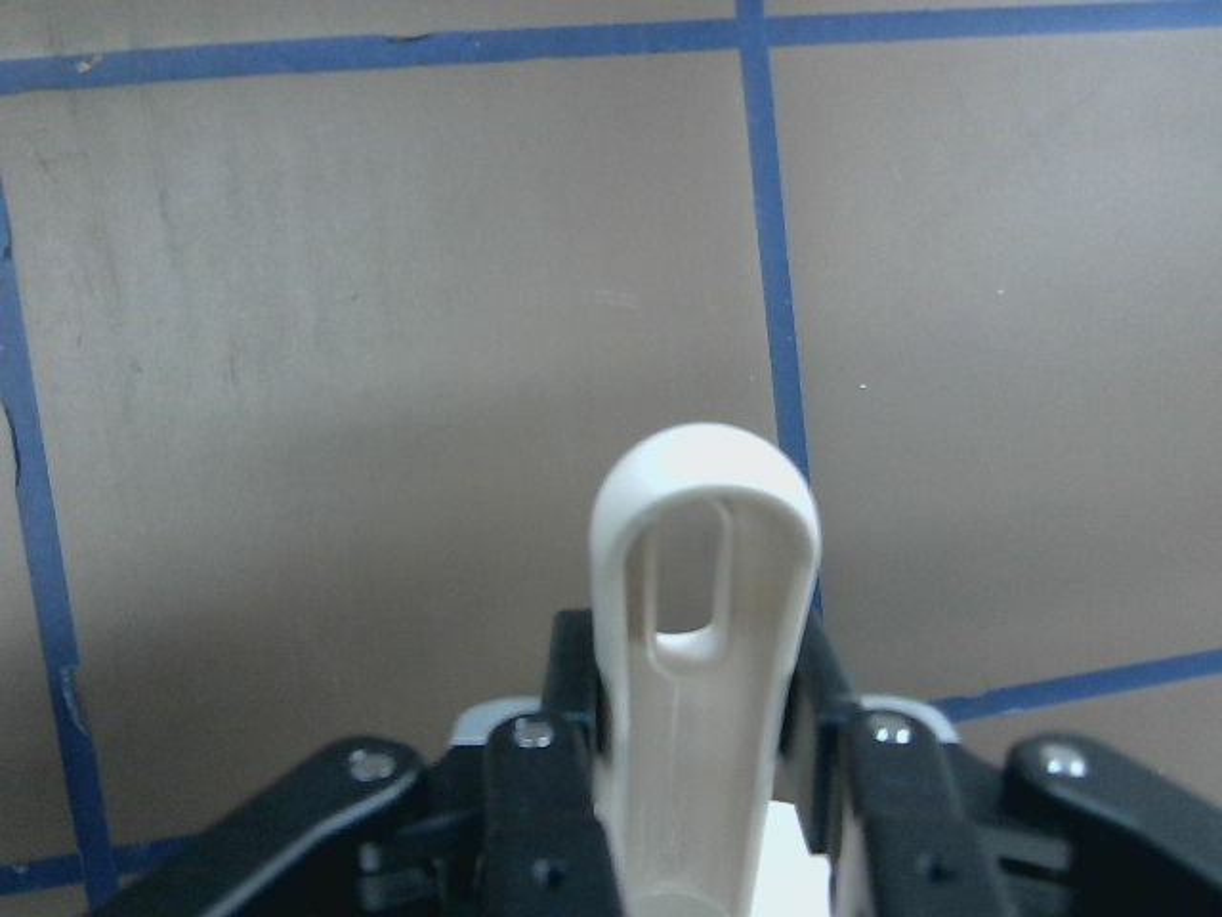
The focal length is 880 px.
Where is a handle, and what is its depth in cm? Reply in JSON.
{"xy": [694, 698], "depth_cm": 15.5}
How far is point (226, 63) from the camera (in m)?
0.265
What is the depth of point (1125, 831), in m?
0.094
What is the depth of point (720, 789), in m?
0.160
